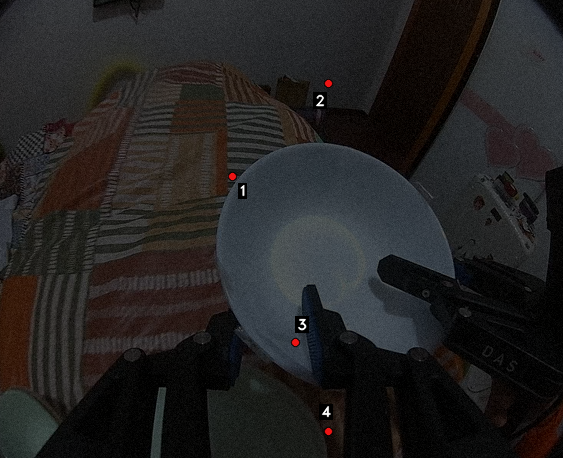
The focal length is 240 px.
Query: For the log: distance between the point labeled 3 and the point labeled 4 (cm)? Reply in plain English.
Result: Estimated: 14.0 centimetres.
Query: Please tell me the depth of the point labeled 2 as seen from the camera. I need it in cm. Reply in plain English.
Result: I'd estimate 167.5 centimetres.
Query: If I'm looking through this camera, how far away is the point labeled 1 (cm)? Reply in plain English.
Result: Maybe 39.2 centimetres.
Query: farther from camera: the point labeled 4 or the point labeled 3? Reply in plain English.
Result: The point labeled 4, I'd say.
